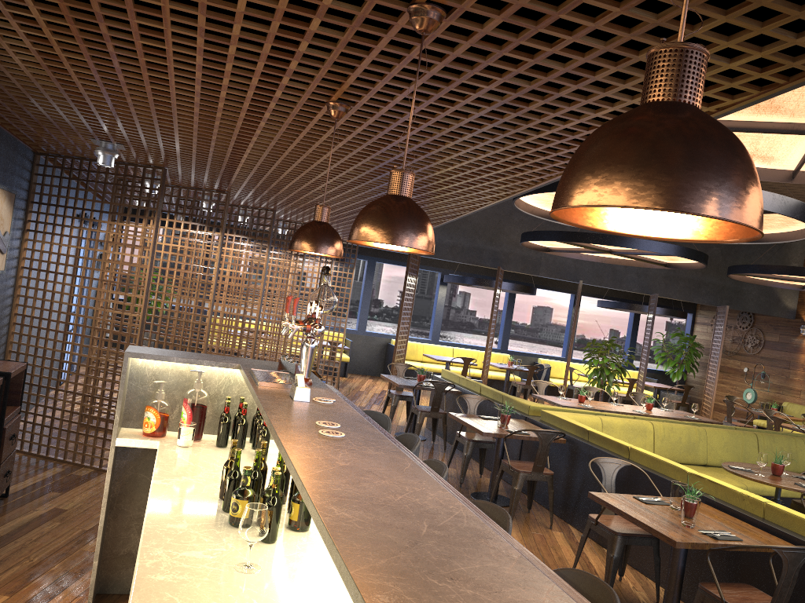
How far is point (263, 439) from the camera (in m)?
3.594
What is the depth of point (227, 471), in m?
2.911
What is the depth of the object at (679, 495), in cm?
466.3
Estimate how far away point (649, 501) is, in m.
4.790
